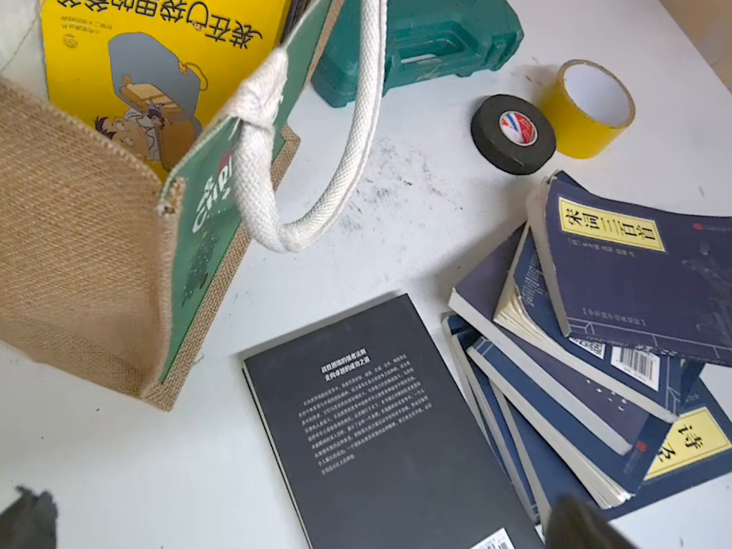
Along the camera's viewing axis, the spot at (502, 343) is 38.7 centimeters out.
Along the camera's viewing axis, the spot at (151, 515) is 30.1 centimeters out.
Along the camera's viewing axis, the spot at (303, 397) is 35.2 centimeters out.
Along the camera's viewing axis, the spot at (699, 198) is 60.4 centimeters out.
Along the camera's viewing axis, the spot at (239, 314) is 37.0 centimeters out.
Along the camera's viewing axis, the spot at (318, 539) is 32.5 centimeters out.
